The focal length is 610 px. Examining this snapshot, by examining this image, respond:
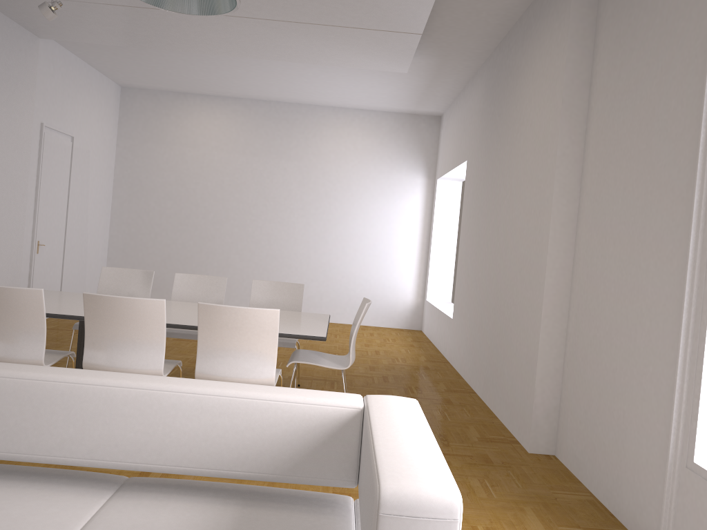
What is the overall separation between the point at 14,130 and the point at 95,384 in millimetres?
5717

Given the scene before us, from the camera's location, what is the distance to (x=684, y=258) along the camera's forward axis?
2.86m

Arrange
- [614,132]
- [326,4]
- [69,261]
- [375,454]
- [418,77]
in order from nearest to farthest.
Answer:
[375,454]
[614,132]
[326,4]
[418,77]
[69,261]

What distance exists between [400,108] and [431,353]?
398 centimetres

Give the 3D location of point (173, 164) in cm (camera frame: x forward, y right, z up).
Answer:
(988, -290, 141)

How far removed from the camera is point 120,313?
352 centimetres

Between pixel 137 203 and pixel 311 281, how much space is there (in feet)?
10.1

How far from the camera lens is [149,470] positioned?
1.87 metres

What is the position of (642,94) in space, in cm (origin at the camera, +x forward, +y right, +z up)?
(342, 161, 88)

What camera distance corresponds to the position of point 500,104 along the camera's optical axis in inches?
234

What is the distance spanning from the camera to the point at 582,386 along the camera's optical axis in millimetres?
3881

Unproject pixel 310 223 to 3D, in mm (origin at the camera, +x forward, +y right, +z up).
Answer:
(9942, -701, 459)

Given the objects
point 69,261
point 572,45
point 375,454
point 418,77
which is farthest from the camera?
point 69,261

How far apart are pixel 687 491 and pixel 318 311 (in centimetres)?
758

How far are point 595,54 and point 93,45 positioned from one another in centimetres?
613

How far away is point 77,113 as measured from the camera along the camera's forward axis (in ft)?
27.5

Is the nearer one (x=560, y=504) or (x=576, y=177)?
(x=560, y=504)

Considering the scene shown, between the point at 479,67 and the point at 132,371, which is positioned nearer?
the point at 132,371

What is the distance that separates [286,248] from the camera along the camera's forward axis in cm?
994

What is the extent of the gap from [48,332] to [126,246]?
9.93ft

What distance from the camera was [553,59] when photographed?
447 centimetres

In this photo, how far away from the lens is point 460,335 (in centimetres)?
687

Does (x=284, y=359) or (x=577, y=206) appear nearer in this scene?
(x=577, y=206)
